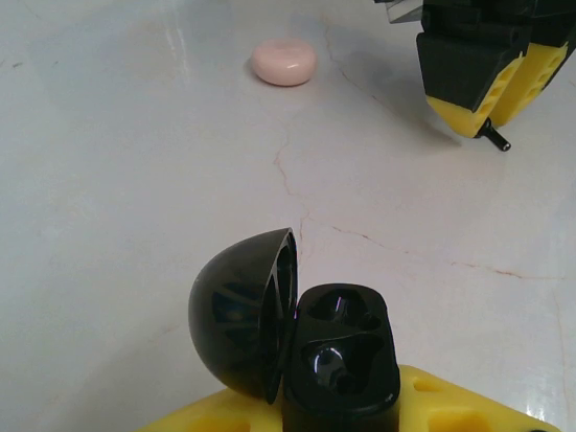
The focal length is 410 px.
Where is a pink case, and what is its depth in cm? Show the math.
Location: (283, 62)
Edges: (249, 62), (316, 62)
Span in the image = 316 - 249 = 67 px
True span ≈ 5.0 cm
Distance from the camera = focal length * true span / span in the image = 410 * 5.0 / 67 = 30.6 cm
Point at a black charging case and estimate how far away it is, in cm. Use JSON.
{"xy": [340, 374], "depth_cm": 7.7}
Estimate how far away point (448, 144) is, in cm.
28.1
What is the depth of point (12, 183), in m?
0.221
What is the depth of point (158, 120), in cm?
26.8
